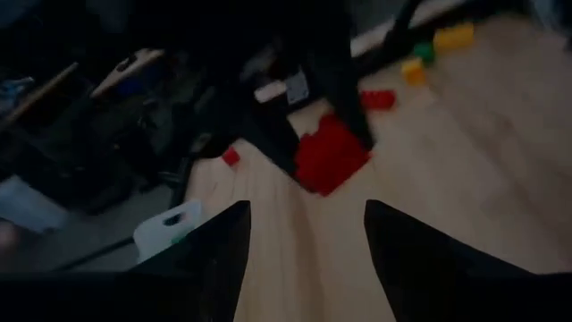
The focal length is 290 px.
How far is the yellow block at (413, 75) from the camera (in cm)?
53.4
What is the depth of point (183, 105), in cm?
17.7
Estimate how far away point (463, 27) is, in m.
0.528
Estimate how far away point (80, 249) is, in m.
2.457
